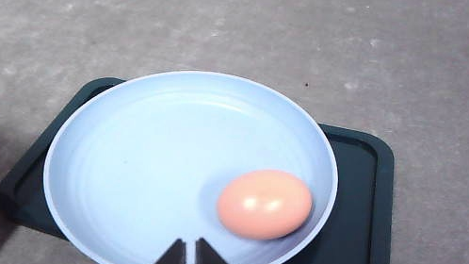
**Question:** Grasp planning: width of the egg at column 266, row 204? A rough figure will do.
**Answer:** The egg at column 266, row 204: about 6 cm.

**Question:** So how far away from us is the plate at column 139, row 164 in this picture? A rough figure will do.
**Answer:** The depth is 32 cm.

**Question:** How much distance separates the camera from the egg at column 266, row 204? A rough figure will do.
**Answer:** The egg at column 266, row 204 sits about 25 cm away.

